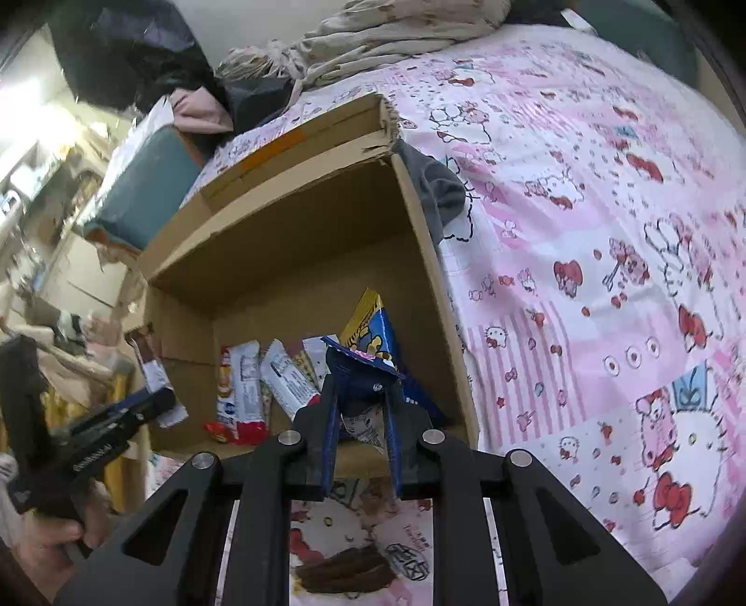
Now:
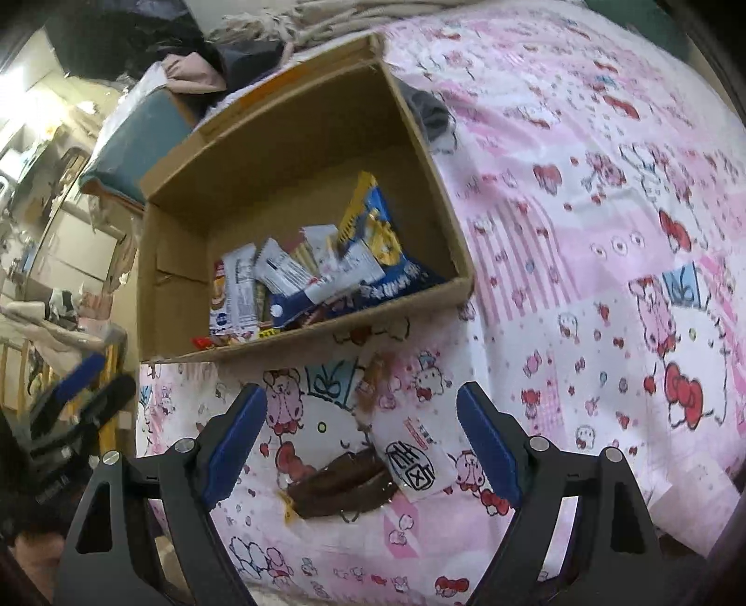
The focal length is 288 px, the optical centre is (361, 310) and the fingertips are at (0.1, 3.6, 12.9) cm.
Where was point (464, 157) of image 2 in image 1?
[480, 248]
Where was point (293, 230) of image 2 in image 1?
[297, 330]
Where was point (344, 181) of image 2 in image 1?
[349, 278]
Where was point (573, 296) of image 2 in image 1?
[579, 417]
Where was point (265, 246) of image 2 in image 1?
[269, 347]
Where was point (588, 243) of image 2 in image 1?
[602, 356]
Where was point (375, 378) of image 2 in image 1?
[379, 486]
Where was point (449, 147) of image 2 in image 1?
[464, 233]
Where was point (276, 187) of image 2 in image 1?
[282, 273]
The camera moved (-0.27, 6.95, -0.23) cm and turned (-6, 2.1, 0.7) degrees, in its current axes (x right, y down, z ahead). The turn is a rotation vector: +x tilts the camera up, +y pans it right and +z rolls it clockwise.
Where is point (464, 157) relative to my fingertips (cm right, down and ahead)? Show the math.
Match in image 1: (480, 248)
Lens distortion: too large to triangulate
Depth ~ 24.4 cm
Right of the camera ~ 10.3 cm
Down from the camera ~ -15.2 cm
From the fingertips = (right, down, depth) - fingertips = (10.3, -15.2, 24.4) - (0.1, 3.6, 12.9) = (10.2, -18.8, 11.5) cm
Between the fingers? no
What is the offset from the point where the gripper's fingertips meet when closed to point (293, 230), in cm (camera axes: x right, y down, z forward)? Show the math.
Match in image 1: (297, 330)
Lens distortion: small
Corrected for the turn = (297, 330) rotated by (6, -2.1, -0.7) degrees = (286, 301)
Shift in y = 301 - 230 = 71 px
Pixels from centre = 301 - 310 = -9 px
Depth = (focal length * move down - pixels from centre * move ahead) / shift = (288 * 6.95 - (-9) * (-0.23)) / 71 = (2001.6 - 2.07) / 71 = 1999.53 / 71 = 28.2 cm
Right of the camera ~ -7.0 cm
Down from the camera ~ -8.2 cm
From the fingertips = (right, down, depth) - fingertips = (-7.0, -8.2, 28.2) - (0.1, 3.6, 12.9) = (-7.1, -11.8, 15.3) cm
Between the fingers? no
